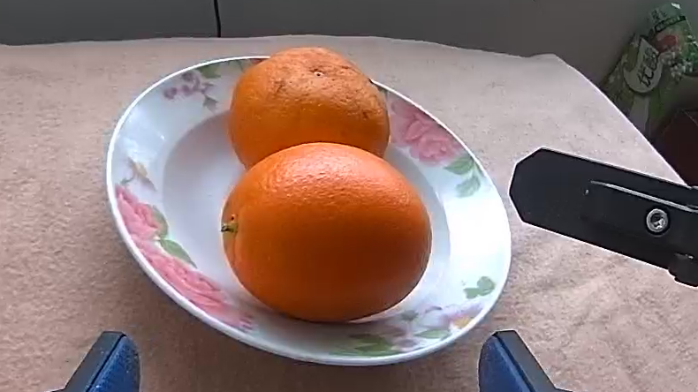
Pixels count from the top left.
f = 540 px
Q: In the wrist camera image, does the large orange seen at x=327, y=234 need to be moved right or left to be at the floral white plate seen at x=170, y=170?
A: Left
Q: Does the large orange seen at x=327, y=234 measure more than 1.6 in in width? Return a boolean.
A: True
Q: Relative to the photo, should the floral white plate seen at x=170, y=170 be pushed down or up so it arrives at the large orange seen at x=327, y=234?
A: Down
